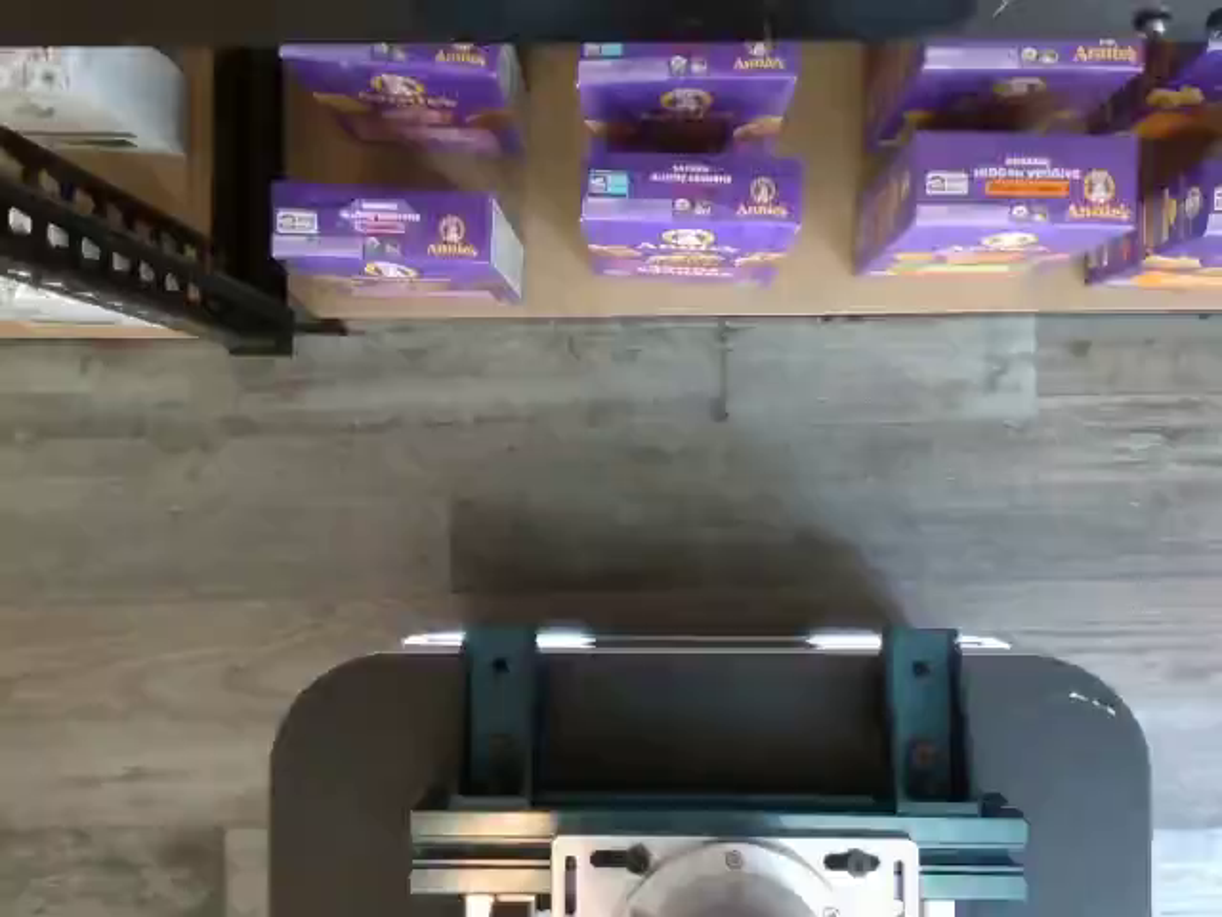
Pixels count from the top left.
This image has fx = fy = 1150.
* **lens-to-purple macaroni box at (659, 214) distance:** 73.4 centimeters.
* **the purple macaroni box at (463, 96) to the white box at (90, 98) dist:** 25.8 centimeters.
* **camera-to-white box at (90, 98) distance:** 79.6 centimeters.
